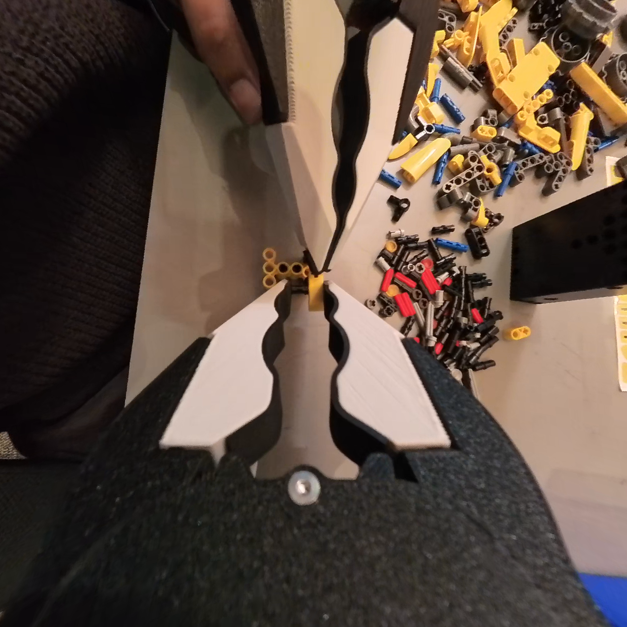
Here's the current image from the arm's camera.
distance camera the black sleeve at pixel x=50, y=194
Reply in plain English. The camera depth at the black sleeve at pixel x=50, y=194 is 14.1 cm.
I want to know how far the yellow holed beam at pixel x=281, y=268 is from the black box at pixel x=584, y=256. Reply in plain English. The segment joining the yellow holed beam at pixel x=281, y=268 and the black box at pixel x=584, y=256 has a length of 17.5 cm.
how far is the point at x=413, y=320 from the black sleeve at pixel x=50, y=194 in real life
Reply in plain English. The 3D distance between the black sleeve at pixel x=50, y=194 and the point at x=413, y=320 comes to 21.7 cm.
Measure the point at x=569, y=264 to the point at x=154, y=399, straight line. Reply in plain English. Straight-line distance, the point at x=569, y=264 to the point at x=154, y=399: 22.4 cm.
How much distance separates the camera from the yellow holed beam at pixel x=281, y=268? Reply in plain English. The yellow holed beam at pixel x=281, y=268 appears at a camera distance of 17.1 cm.
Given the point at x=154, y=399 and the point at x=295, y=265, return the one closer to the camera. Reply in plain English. Of the point at x=154, y=399 and the point at x=295, y=265, nearest the camera position is the point at x=154, y=399.
